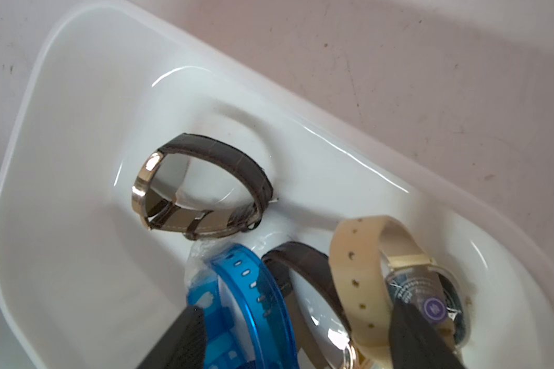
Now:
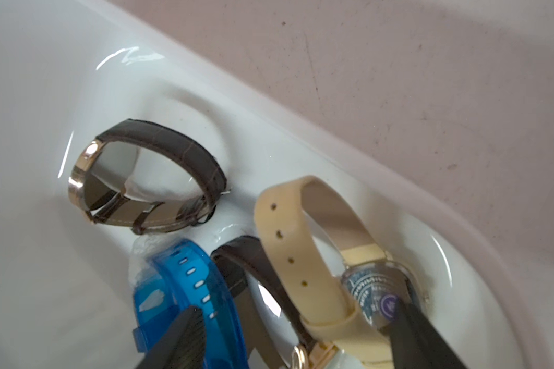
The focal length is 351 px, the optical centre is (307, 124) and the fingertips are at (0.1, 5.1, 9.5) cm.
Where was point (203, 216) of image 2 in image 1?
[252, 223]
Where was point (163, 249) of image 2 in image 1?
[217, 253]
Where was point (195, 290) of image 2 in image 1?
[251, 290]
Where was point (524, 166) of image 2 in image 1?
out of view
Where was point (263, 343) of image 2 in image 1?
[308, 343]
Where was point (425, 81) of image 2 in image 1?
[461, 97]
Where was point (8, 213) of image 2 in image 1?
[71, 220]
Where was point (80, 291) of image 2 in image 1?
[135, 292]
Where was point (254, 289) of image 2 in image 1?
[299, 291]
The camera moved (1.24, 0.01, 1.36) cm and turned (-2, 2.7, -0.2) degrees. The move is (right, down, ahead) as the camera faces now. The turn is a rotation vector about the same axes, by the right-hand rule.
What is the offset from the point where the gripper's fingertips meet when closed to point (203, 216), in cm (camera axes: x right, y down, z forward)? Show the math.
Same point in image 1: (252, 223)
Lens distortion: small
Without the rotation = (252, 223) rotated by (2, -2.7, 0.2) degrees = (235, 210)
Parallax in x = 235 − 203 = 32 px
Pixels from centre = 235 − 307 = -72 px
Depth = (focal length × move right − pixels from centre × move ahead) / parallax = (351 × 1.24 − (-72) × 1.36) / 32 = (435.24 − (-97.92)) / 32 = 533.16 / 32 = 16.7 cm
Right of the camera ≈ -4.9 cm
Down from the camera ≈ 4.1 cm
From the fingertips = (right, down, depth) − fingertips = (-4.9, 4.1, 16.7) − (0.1, 5.1, 9.5) = (-5.0, -1.0, 7.2) cm
If I closed now, would that point be between the fingertips? no
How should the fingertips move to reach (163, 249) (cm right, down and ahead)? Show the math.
Same point in image 1: (217, 253)
Lens distortion: small
Without the rotation = (217, 253) rotated by (2, -2.7, 0.2) degrees = (200, 241)
Parallax in x = 200 − 163 = 37 px
Pixels from centre = 200 − 307 = -107 px
Depth = (focal length × move right − pixels from centre × move ahead) / parallax = (351 × 1.24 − (-107) × 1.36) / 37 = (435.24 − (-145.52)) / 37 = 580.76 / 37 = 15.7 cm
Right of the camera ≈ -6.4 cm
Down from the camera ≈ 5.2 cm
From the fingertips = (right, down, depth) − fingertips = (-6.4, 5.2, 15.7) − (0.1, 5.1, 9.5) = (-6.5, 0.1, 6.2) cm
If I closed now, would that point be between the fingertips? no
